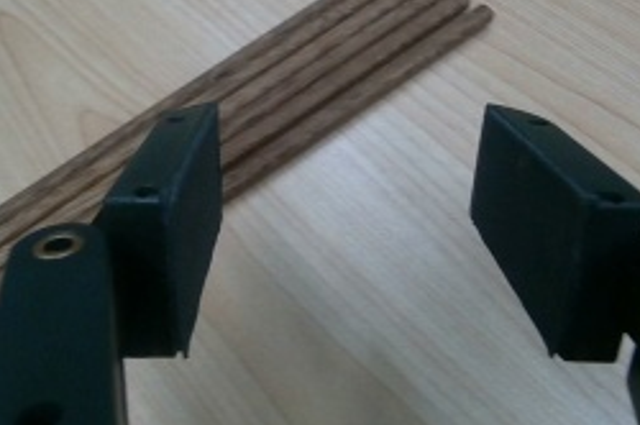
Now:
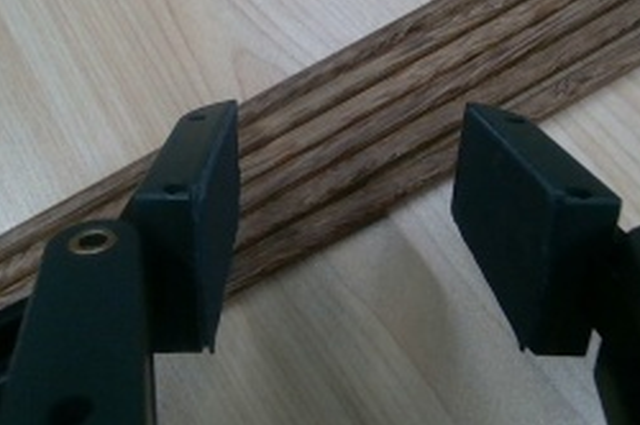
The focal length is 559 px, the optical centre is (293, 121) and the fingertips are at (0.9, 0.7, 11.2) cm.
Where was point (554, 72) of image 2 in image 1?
[336, 94]
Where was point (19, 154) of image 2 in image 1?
out of view
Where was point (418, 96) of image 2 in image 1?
[224, 126]
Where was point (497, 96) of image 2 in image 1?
[287, 119]
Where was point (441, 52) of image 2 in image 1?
[243, 90]
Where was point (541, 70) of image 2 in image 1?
[323, 93]
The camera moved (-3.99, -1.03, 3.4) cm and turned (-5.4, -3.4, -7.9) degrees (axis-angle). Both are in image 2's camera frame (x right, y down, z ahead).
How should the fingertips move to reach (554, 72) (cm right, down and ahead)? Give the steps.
Match in image 1: (336, 94)
Lens distortion: small
Without the rotation = (336, 94) rotated by (5.4, 3.4, 7.9) degrees = (377, 49)
Shift in x = 377 - 554 = -177 px
Pixels from centre = 377 - 293 = 84 px
Depth = (focal length * move right - pixels from centre * move ahead) / shift = (559 * (-3.99) - 84 * 3.4) / (-177) = (-2230.41 - 285.6) / (-177) = -2516.01 / (-177) = 14.2 cm
Right of the camera = (x - centre x) * depth / focal length = (554 - 293) * 14.2 / 559 = 6.6 cm
Down from the camera = (y - centre y) * depth / focal length = (72 - 121) * 14.2 / 559 = -1.2 cm
From the fingertips = (right, down, depth) - fingertips = (6.6, -1.2, 14.2) - (0.9, 0.7, 11.2) = (5.7, -1.9, 3.0) cm
Between the fingers? no
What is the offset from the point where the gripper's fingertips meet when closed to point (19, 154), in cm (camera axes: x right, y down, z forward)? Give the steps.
Match in image 1: out of view, so can't triangulate
Estimated depth: about 12.8 cm
Right of the camera = (x - centre x) * depth / focal length = (19 - 293) * 12.8 / 559 = -6.3 cm
Down from the camera = (y - centre y) * depth / focal length = (154 - 121) * 12.8 / 559 = 0.8 cm
From the fingertips = (right, down, depth) - fingertips = (-6.3, 0.8, 12.8) - (0.9, 0.7, 11.2) = (-7.2, 0.1, 1.6) cm
Between the fingers? no
